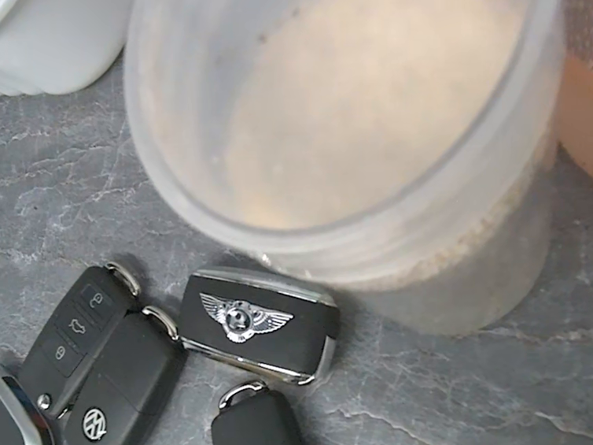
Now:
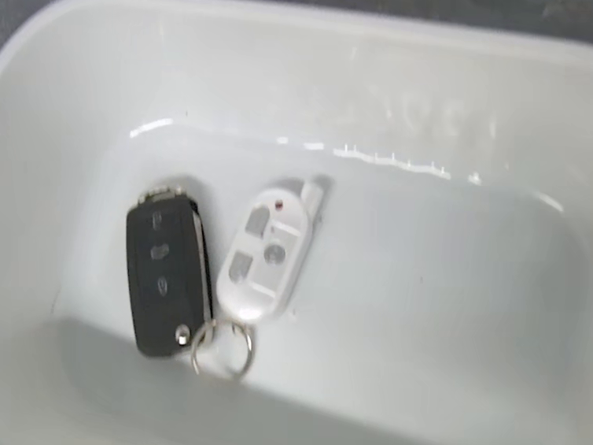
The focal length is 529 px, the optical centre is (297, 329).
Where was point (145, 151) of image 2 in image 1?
out of view
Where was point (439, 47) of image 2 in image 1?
out of view
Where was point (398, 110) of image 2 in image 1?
out of view
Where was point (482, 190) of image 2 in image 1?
out of view
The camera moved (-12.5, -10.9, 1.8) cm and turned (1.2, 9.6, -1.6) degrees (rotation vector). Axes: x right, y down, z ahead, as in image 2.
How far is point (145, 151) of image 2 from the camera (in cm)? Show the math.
In image 1: out of view, so can't triangulate
Depth ~ 25.0 cm
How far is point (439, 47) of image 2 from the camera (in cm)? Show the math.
In image 1: out of view, so can't triangulate
Depth ~ 15.7 cm
